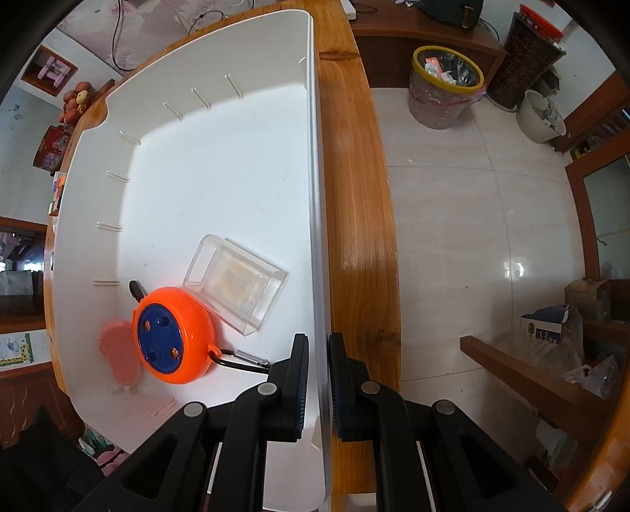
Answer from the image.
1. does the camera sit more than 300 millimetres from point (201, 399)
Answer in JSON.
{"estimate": false}
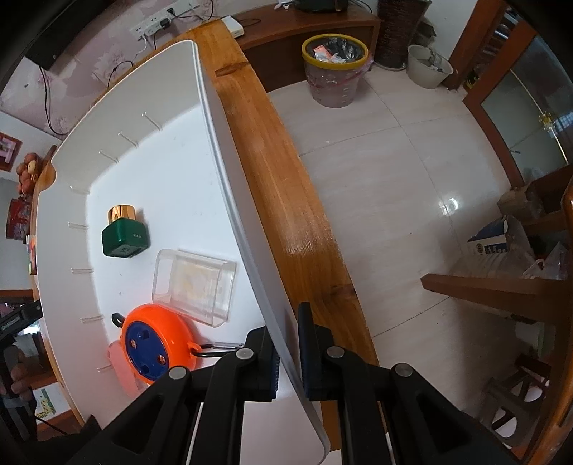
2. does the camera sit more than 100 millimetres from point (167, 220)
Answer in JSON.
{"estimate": true}
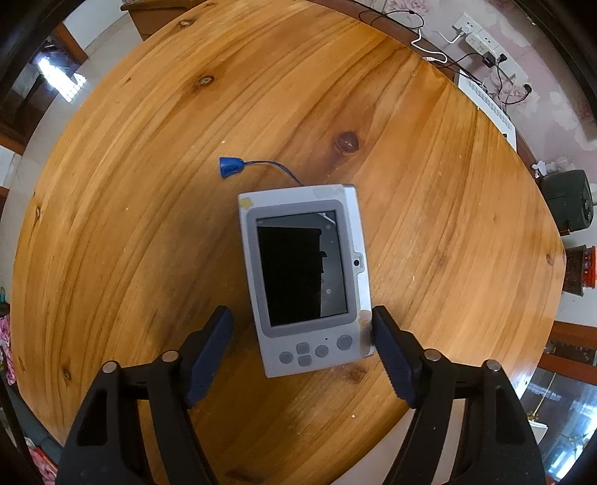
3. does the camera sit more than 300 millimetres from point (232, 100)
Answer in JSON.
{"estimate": false}
